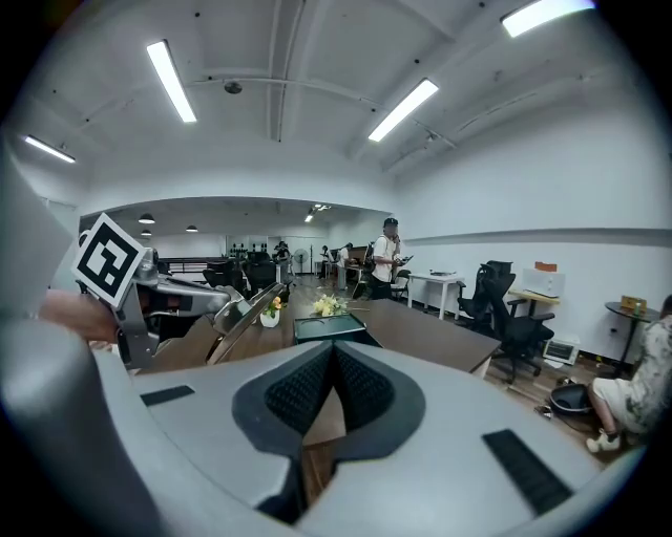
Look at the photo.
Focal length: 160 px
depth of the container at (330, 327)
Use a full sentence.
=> The distance from the camera to the container at (330, 327) is 1.7 ft.
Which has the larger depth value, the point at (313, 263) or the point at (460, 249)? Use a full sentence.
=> Of the pair the point at (313, 263) and the point at (460, 249), the one farther out is the point at (313, 263).
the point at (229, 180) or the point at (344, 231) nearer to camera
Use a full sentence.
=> In the depth comparison of the point at (229, 180) and the point at (344, 231), the closer one is the point at (229, 180).
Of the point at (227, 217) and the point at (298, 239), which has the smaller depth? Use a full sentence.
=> Comparing the point at (227, 217) and the point at (298, 239), the smaller distance from the camera belongs to the point at (227, 217).
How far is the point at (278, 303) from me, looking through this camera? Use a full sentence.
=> From the lens, the point at (278, 303) is about 2.2 ft away.
